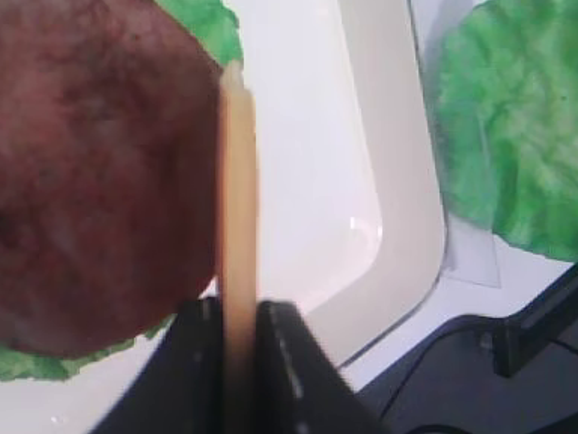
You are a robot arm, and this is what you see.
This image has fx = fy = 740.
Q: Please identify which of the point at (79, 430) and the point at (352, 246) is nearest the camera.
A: point at (79, 430)
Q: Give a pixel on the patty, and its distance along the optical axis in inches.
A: (38, 154), 6.2 in
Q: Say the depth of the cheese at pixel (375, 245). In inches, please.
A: not in frame
